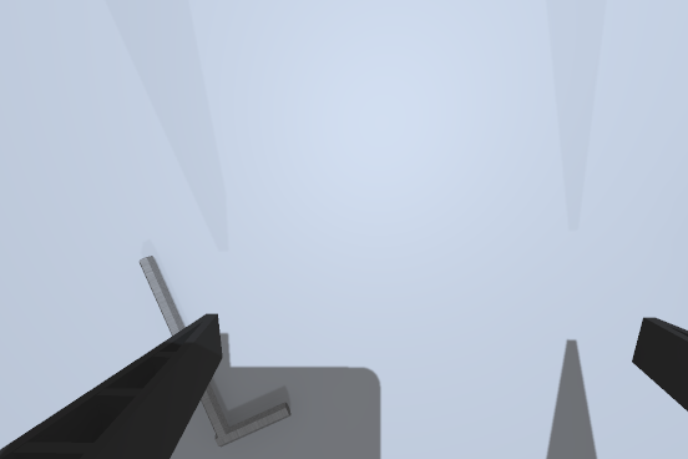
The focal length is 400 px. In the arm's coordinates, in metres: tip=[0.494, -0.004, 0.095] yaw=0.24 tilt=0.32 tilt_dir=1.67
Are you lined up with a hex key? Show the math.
Hex key: pixel (210, 398)
Going straight down, the gripper lands at: (408, 323)
Offset right in the image ≈ -0.062 m
Offset up in the image ≈ -0.023 m
Image right, in the arm's axes = (cos(yaw), sin(yaw)) = (cos(0.24), sin(0.24)) = (0.971, 0.238)
Image up, in the arm's axes = (-sin(yaw), cos(yaw)) = (-0.238, 0.971)
Move = offset right · image right + offset up · image up = -0.062 · (0.971, 0.238) + (-0.023) · (-0.238, 0.971) = (-0.055, -0.037) m
New position = tip + move = (0.494, -0.004) + (-0.055, -0.037) = (0.439, -0.041) m
Length of the move = √((-0.055)² + (-0.037)²) = 0.066 m
Lined up (within 0.02 m)? 0.066 ≥ 0.02, so no
